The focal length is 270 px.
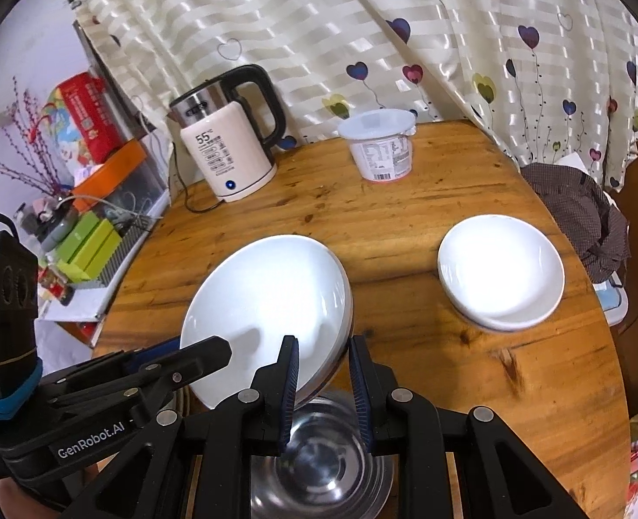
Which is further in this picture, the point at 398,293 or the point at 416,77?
the point at 416,77

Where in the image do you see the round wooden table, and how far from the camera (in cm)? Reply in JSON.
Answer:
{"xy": [409, 203], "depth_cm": 34.4}

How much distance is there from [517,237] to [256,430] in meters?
0.24

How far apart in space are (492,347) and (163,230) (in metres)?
0.64

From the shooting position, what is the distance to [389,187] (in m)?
0.38

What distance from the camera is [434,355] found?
0.675 ft

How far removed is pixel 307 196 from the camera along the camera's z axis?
0.43 meters

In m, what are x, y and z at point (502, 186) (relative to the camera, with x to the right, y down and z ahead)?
(0.261, -0.107, 0.311)

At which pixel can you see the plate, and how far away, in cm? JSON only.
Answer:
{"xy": [268, 300], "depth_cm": 18.3}

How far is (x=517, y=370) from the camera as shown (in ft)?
0.55

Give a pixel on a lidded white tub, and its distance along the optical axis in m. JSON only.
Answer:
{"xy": [381, 146], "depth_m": 0.339}

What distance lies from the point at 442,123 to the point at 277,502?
676 millimetres

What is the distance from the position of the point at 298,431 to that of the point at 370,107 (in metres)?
0.63

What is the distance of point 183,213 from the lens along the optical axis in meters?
0.57

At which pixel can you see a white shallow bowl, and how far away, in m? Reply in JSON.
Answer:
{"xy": [500, 274], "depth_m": 0.206}

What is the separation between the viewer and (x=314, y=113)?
54.1 cm

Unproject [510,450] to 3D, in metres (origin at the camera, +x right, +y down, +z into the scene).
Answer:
(0.051, 0.050, 0.044)

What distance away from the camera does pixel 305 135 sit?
574mm

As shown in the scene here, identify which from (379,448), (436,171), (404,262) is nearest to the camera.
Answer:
(379,448)

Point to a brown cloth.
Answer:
(584, 221)

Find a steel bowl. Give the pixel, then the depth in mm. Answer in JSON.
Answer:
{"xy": [321, 471], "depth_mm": 165}

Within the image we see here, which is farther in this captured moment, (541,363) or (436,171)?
(436,171)

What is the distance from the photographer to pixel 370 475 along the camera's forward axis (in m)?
0.15
